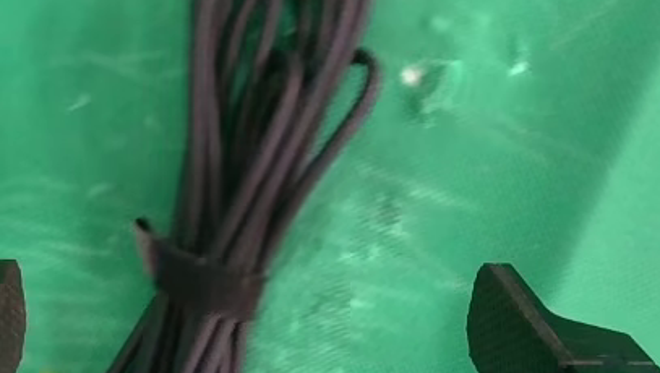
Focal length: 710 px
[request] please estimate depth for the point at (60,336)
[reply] Estimated at 18.4 centimeters.
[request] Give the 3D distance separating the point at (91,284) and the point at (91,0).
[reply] Just about 7.5 centimeters.
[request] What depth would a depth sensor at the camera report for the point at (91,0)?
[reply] About 17.7 centimeters.
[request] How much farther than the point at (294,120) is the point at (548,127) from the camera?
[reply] Roughly 3.3 centimeters farther from the camera.
